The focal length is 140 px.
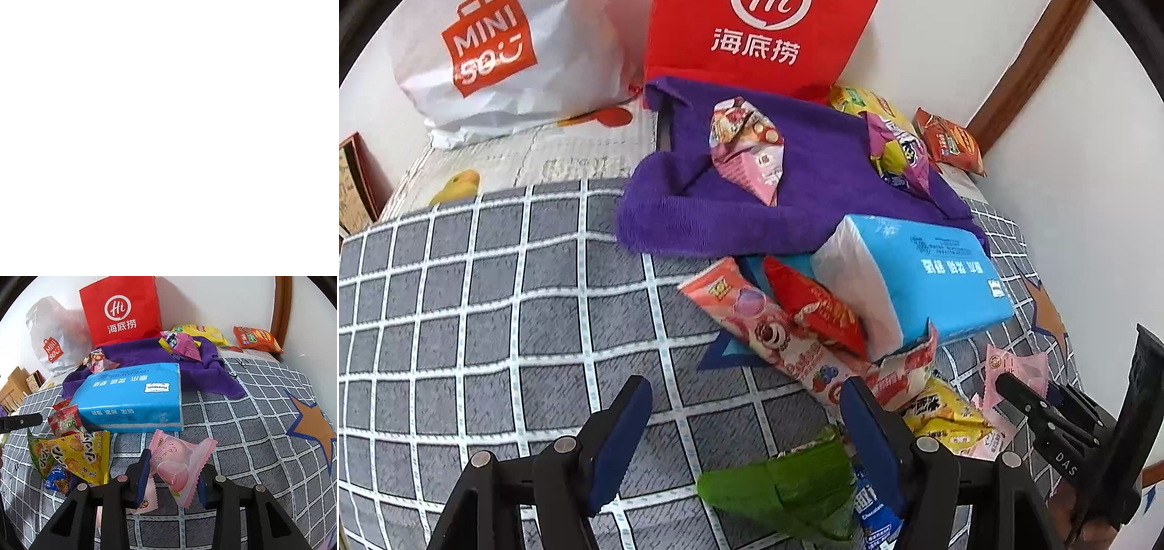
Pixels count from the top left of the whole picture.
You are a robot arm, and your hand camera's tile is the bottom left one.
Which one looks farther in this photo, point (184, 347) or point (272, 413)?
point (184, 347)

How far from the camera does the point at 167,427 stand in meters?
0.163

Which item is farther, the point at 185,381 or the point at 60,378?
the point at 60,378

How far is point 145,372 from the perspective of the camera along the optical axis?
0.167 meters

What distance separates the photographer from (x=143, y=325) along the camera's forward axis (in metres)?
0.333

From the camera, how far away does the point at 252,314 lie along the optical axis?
0.349 meters

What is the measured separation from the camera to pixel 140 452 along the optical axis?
0.524ft

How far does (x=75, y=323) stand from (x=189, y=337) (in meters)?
0.402

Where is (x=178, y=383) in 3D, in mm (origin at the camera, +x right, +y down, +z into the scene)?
(11, -33, 151)

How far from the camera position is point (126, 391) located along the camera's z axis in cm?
14.9

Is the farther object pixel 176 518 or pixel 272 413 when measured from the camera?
pixel 272 413

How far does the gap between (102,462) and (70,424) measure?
0.062m

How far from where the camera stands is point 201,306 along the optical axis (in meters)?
0.365

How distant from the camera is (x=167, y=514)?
0.336 feet

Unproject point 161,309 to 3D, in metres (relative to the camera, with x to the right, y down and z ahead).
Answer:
(-0.030, -0.367, 0.382)

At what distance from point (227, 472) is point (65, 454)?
17.6 centimetres

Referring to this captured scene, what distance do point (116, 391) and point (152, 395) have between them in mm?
46
